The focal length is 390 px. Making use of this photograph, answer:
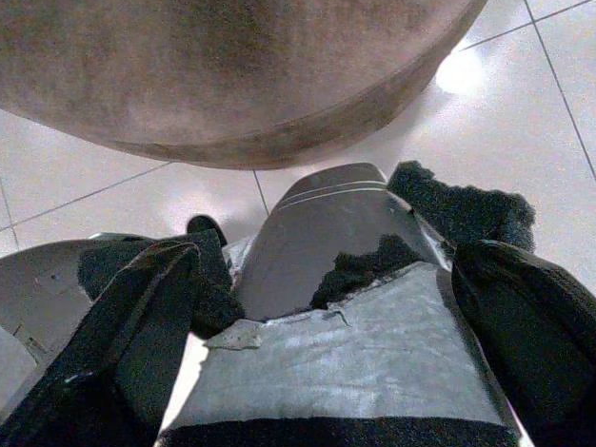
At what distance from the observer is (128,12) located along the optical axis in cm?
35.1

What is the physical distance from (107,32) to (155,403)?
1.266ft

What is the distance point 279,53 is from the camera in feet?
1.131

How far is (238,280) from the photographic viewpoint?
135 mm

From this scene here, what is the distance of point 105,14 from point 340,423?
41.2 centimetres

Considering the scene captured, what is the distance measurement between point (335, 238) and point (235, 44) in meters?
0.276

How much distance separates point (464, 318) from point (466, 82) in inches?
26.20

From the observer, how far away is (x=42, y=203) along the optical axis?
796 mm

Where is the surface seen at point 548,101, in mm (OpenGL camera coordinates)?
(418, 204, -633)

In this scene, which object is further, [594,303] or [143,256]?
[143,256]

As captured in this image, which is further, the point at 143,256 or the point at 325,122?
the point at 325,122

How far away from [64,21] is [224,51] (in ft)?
0.528

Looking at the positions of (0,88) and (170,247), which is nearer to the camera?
(170,247)

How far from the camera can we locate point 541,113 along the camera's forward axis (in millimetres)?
634

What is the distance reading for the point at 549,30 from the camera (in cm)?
63.4

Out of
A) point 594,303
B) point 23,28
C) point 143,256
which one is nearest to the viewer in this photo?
point 594,303

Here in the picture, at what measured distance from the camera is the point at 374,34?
0.343 metres

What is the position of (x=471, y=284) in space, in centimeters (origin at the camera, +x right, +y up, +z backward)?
(4.1, -1.5, -9.0)

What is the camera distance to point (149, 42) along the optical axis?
0.352m

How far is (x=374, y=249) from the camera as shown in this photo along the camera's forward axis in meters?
0.124

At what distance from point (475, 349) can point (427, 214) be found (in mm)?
50

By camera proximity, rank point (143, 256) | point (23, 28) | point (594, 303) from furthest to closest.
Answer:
point (23, 28)
point (143, 256)
point (594, 303)

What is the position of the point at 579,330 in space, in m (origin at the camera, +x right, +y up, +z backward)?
(0.047, -0.018, -0.063)
